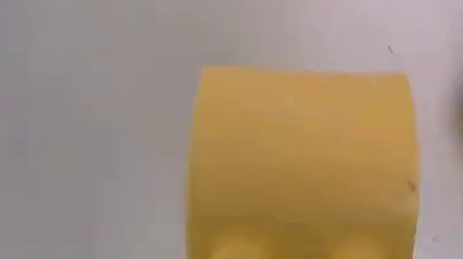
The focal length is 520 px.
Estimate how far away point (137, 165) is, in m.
0.163
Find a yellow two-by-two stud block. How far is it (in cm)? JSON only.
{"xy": [305, 181], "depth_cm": 7.4}
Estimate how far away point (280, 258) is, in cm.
7.4
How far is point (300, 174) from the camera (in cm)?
7.4
